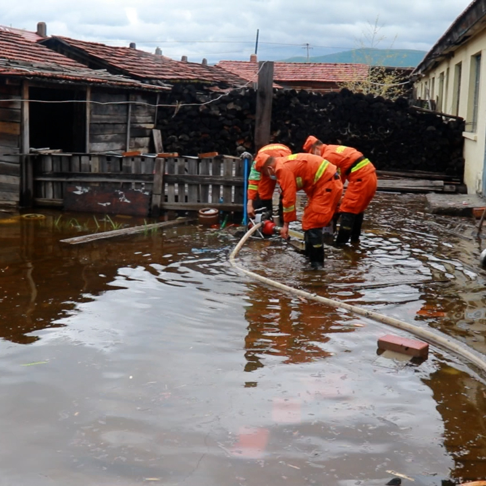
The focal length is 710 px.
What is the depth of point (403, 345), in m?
5.387
